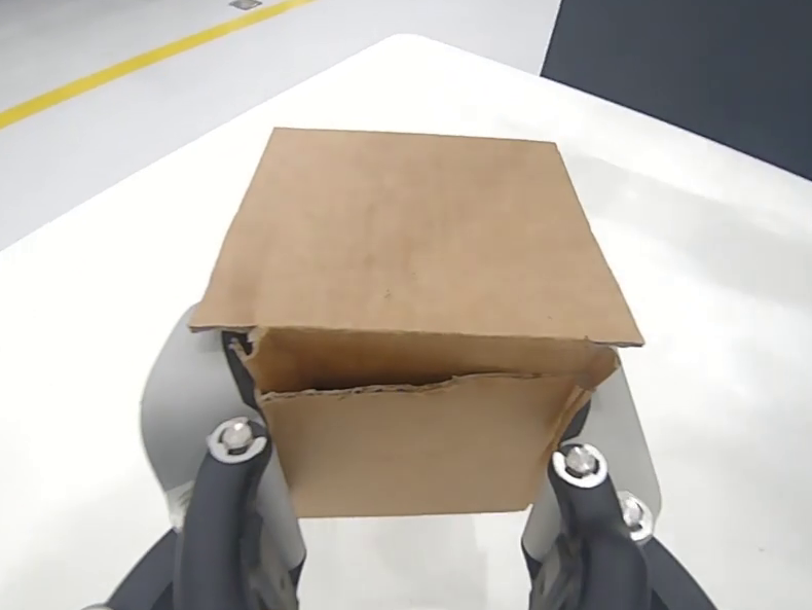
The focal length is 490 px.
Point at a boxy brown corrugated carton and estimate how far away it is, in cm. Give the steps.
Position in the image: (430, 299)
Opposite edges: (191, 318), (640, 336)
Size in pixels = √((640 − 191)² + (336 − 318)²) = 449 px
Physical size ≈ 8.5 cm
Depth = focal length × physical size / size in pixels = 490 × 8.5 / 449 = 9.3 cm
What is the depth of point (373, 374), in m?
0.10
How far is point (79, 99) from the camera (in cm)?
165.2
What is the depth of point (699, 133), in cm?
98.0
